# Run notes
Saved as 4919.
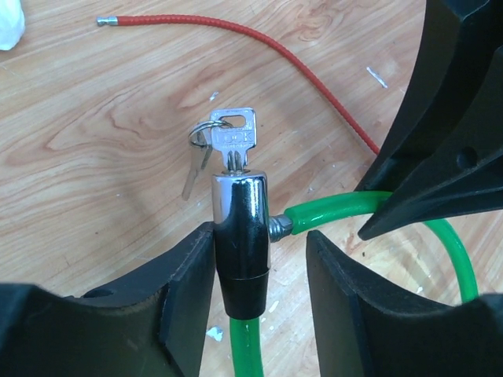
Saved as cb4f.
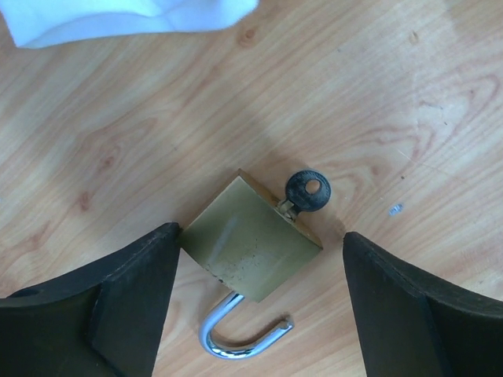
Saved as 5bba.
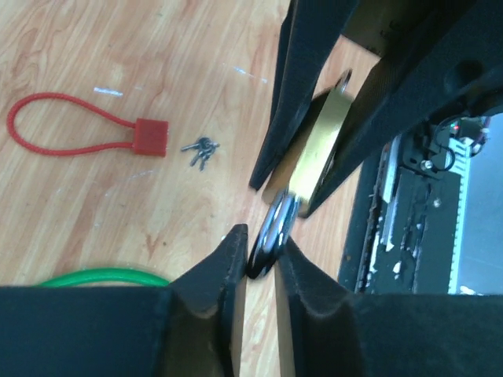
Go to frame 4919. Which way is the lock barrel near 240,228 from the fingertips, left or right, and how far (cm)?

left by 0.8 centimetres

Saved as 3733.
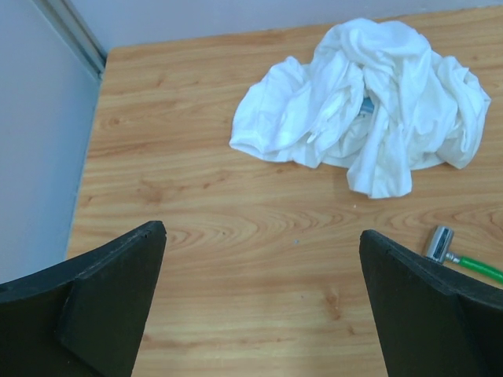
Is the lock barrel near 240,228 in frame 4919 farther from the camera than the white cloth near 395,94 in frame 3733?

no

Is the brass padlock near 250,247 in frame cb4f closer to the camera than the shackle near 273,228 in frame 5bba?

no

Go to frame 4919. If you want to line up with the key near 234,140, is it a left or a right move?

left

